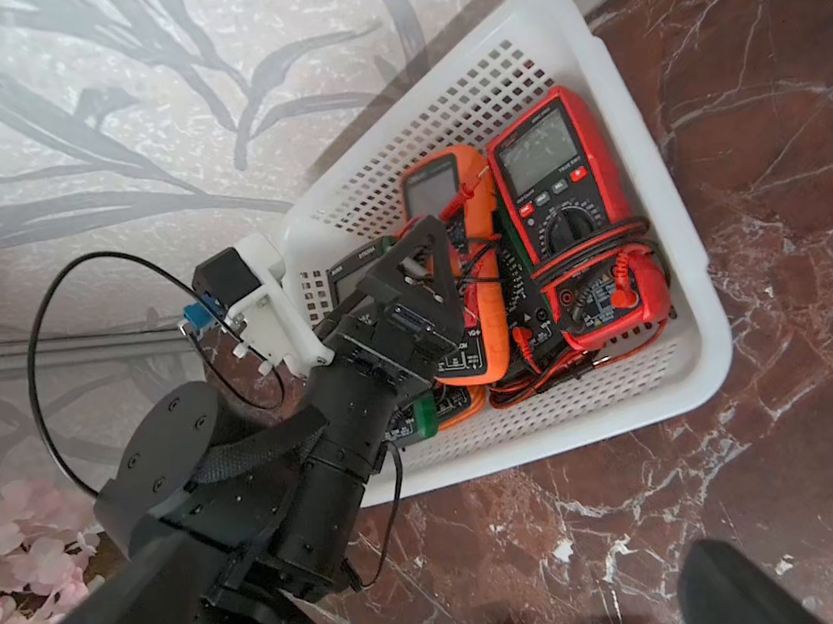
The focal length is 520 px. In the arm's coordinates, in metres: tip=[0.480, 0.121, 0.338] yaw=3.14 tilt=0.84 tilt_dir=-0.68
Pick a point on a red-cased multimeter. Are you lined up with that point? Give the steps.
Red-cased multimeter: pixel (597, 273)
Where the gripper would land, going straight down: (766, 359)
Gap right in the picture ≈ -0.087 m
Gap up in the picture ≈ 0.052 m
Picture right, in the arm's axes = (cos(yaw), sin(yaw)) = (cos(3.14), sin(3.14)) = (-1.000, 0.002)
Picture up, in the arm's axes = (-sin(yaw), cos(yaw)) = (-0.002, -1.000)
Move = gap right × picture right + gap up × picture up = -0.087 × (-1.000, 0.002) + 0.052 × (-0.002, -1.000) = (0.087, -0.052) m
Target = tip + move = (0.480, 0.121) + (0.087, -0.052) = (0.567, 0.069) m
Distance to move = √(0.087² + (-0.052)²) = 0.101 m
Lined up (within 0.02 m)? 0.101 ≥ 0.02, so no
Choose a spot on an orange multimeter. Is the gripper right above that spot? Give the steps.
Orange multimeter: pixel (448, 190)
Where the gripper would land, going straight down: (766, 359)
Gap right in the picture ≈ -0.199 m
Gap up in the picture ≈ 0.113 m
Picture right, in the arm's axes = (cos(yaw), sin(yaw)) = (cos(3.14), sin(3.14)) = (-1.000, 0.002)
Picture up, in the arm's axes = (-sin(yaw), cos(yaw)) = (-0.002, -1.000)
Move = gap right × picture right + gap up × picture up = -0.199 × (-1.000, 0.002) + 0.113 × (-0.002, -1.000) = (0.199, -0.113) m
Target = tip + move = (0.480, 0.121) + (0.199, -0.113) = (0.679, 0.008) m
Distance to move = √(0.199² + (-0.113)²) = 0.229 m
Lined up (within 0.02 m)? 0.229 ≥ 0.02, so no
